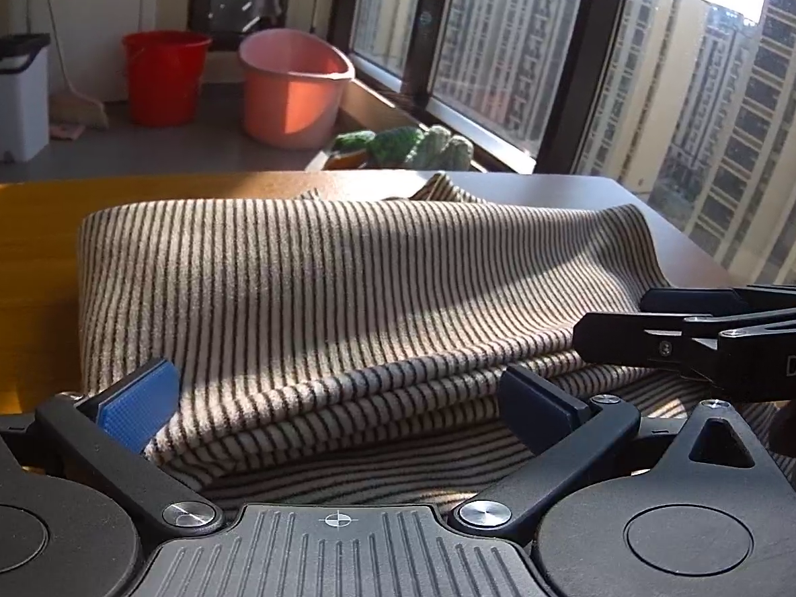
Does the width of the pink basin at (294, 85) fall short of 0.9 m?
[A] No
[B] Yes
B
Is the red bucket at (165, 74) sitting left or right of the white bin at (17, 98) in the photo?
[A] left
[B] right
B
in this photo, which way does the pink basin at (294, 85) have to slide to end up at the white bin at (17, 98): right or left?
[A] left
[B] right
A
